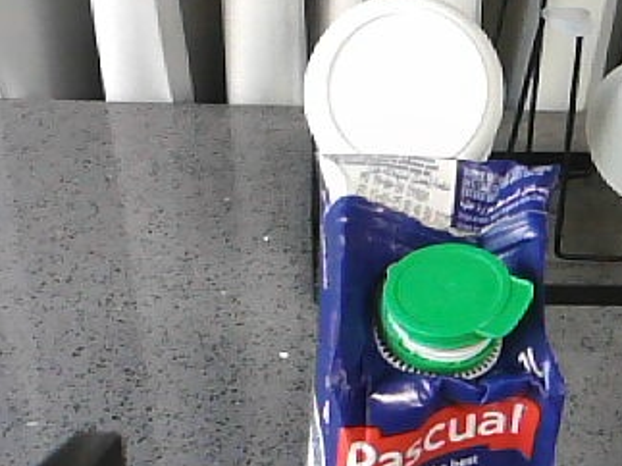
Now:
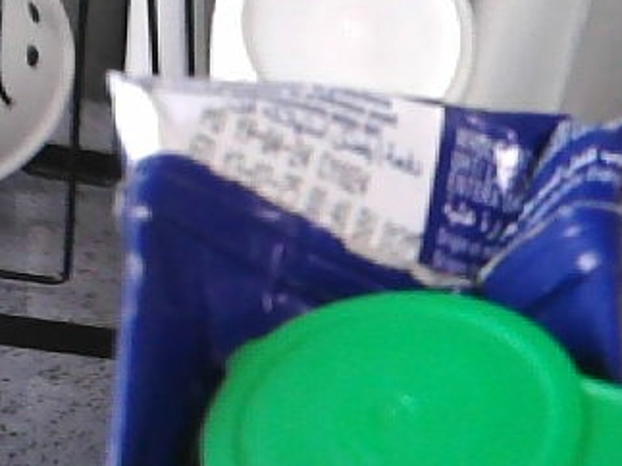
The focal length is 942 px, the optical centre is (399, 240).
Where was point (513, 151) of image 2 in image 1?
moved
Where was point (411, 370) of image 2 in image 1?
moved
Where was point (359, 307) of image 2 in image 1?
moved
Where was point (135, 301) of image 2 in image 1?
on the gripper
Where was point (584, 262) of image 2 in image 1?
moved
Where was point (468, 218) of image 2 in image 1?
moved
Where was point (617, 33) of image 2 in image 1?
out of view
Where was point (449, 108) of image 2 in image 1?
moved
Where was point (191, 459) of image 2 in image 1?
on the gripper
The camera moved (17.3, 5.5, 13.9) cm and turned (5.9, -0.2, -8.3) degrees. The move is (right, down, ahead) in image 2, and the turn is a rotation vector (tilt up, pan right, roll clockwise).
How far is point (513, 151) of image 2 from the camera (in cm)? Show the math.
In image 1: it moved, so can't triangulate
Depth by eye ≈ 9.3 cm
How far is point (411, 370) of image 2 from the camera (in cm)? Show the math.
In image 1: it moved, so can't triangulate
Depth by eye ≈ 7.8 cm
